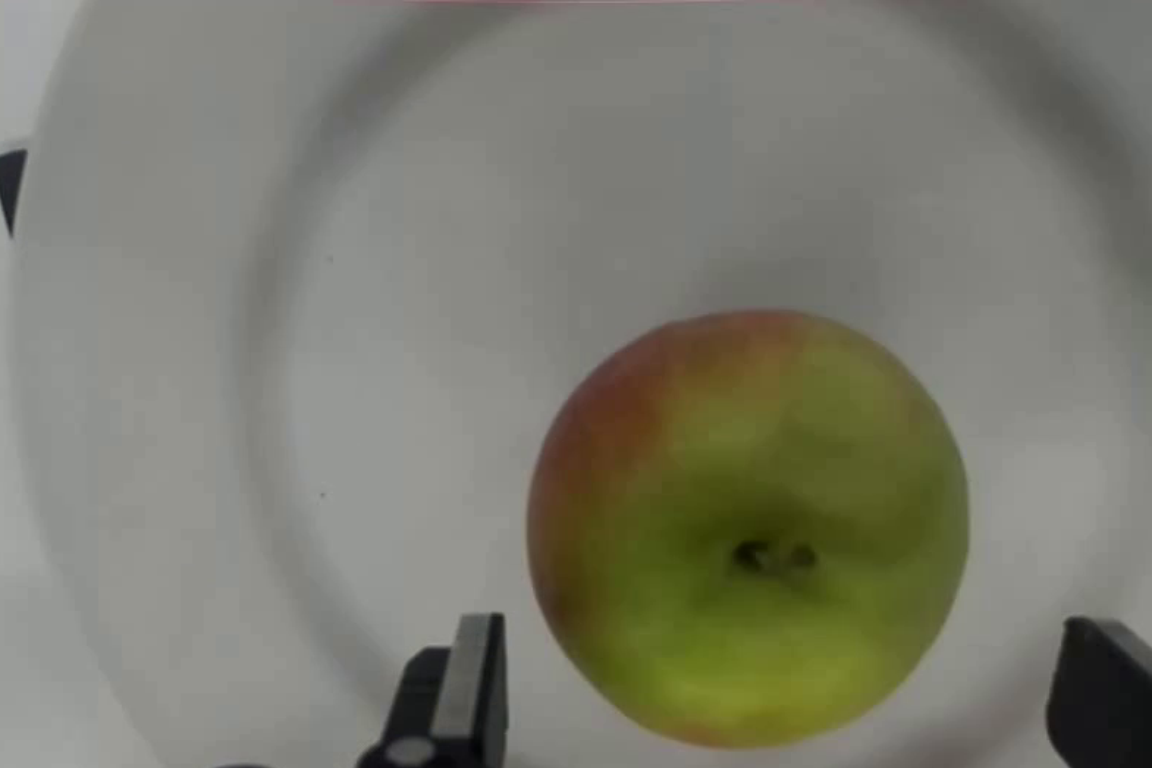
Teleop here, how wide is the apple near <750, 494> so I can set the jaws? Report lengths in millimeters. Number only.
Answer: 64
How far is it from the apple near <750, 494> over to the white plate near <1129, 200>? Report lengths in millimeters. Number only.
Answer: 102
